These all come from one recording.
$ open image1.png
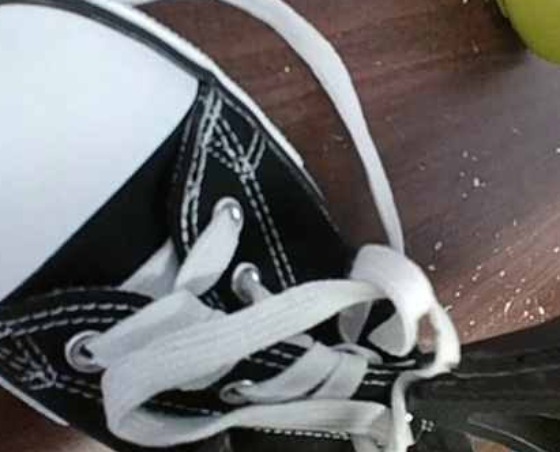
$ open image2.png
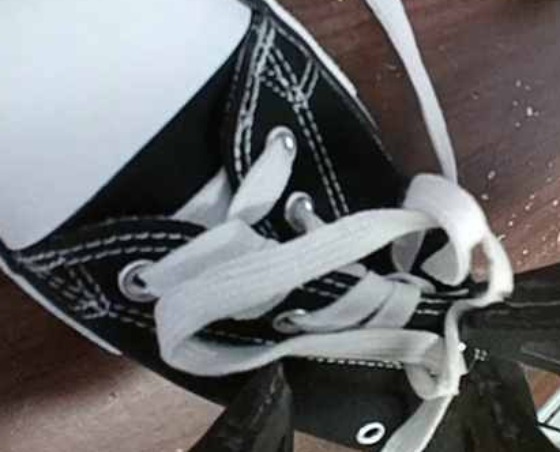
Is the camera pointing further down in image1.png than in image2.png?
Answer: no
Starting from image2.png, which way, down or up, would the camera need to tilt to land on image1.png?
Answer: up
